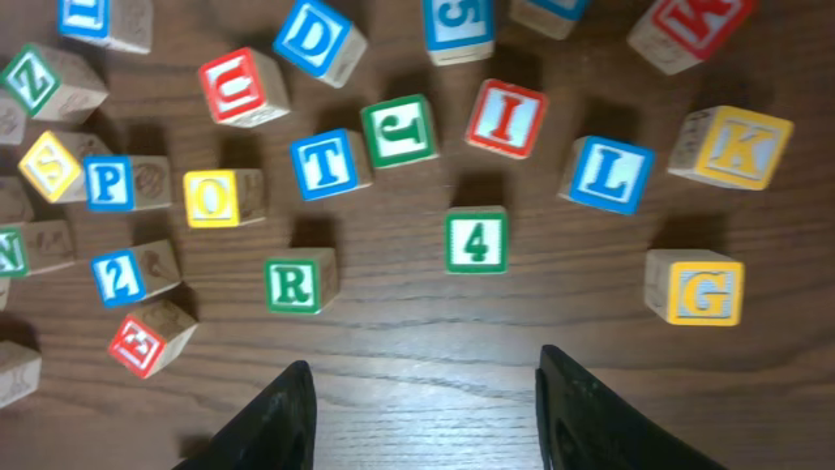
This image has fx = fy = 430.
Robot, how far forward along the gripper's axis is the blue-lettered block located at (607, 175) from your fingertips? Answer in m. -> 0.113 m.
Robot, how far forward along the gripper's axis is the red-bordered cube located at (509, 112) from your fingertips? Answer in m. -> 0.127 m.
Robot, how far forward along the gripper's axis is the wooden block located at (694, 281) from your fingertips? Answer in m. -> 0.094 m.
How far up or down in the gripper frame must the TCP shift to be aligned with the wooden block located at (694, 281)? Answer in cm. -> Down 2.8 cm.
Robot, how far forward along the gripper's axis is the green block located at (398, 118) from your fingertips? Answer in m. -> 0.135 m.
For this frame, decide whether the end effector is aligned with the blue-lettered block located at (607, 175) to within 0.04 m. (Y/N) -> N.
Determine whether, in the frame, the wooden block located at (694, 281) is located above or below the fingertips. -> Above.
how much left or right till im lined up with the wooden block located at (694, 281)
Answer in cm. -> Right 12.8 cm.
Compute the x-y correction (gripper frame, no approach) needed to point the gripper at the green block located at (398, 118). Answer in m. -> Left 0.008 m, up 0.037 m.
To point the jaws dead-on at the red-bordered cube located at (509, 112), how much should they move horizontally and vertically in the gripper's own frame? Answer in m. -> Right 0.043 m, up 0.041 m.
